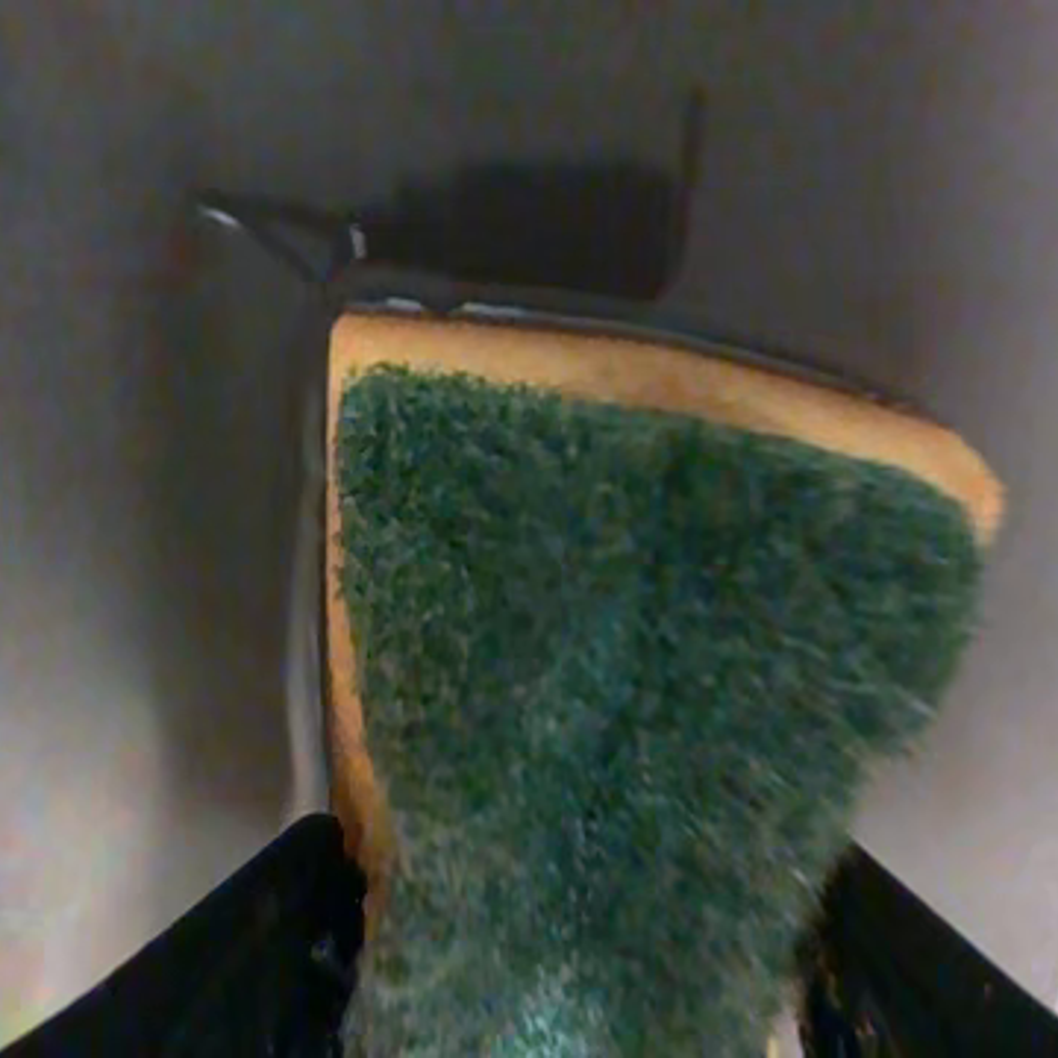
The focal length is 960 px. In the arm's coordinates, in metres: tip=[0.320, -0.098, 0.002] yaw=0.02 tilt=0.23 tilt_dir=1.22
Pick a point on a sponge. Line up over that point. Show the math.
Sponge: pixel (621, 677)
Spot straight below the gripper: (558, 868)
Offset right in the image ≈ 0.003 m
Offset up in the image ≈ 0.025 m
Image right, in the arm's axes = (cos(yaw), sin(yaw)) = (cos(0.02), sin(0.02)) = (1.000, 0.020)
Image up, in the arm's axes = (-sin(yaw), cos(yaw)) = (-0.020, 1.000)
Move = offset right × image right + offset up × image up = 0.003 × (1.000, 0.020) + 0.025 × (-0.020, 1.000) = (0.003, 0.025) m
Target = tip + move = (0.320, -0.098) + (0.003, 0.025) = (0.323, -0.073) m
Distance to move = √(0.003² + 0.025²) = 0.025 m
Lined up before the move (within 0.02 m)? 0.025 ≥ 0.02, so no
